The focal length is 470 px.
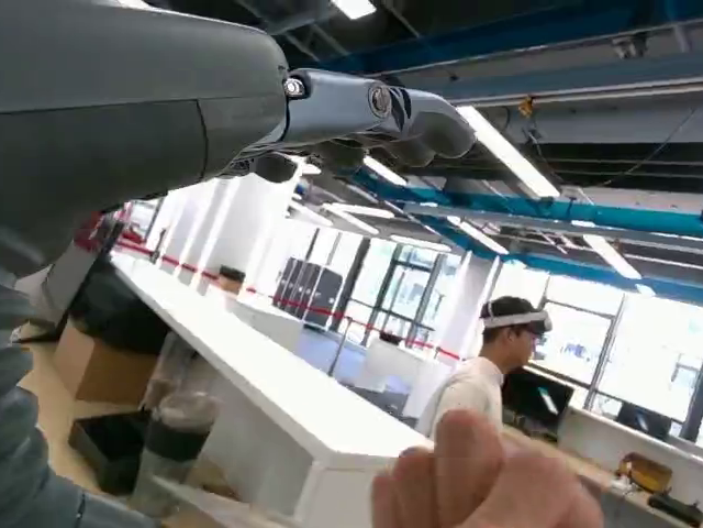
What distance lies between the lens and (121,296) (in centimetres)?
96.9

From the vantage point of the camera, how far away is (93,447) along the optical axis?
28.29 inches

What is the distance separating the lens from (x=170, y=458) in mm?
639

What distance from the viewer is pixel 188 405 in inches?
26.42

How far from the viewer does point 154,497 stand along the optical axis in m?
0.643

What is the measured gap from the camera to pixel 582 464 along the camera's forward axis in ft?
6.802
